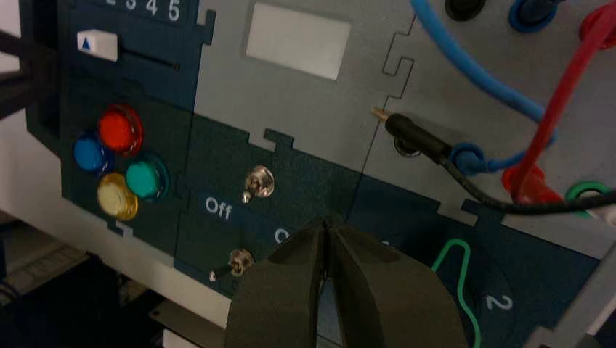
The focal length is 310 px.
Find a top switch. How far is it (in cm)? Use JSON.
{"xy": [96, 41], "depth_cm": 16.8}
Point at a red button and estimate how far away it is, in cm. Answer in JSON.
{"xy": [120, 128], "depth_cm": 18.5}
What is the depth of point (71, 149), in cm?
21.8
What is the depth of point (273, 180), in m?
0.17
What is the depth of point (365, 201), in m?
0.15
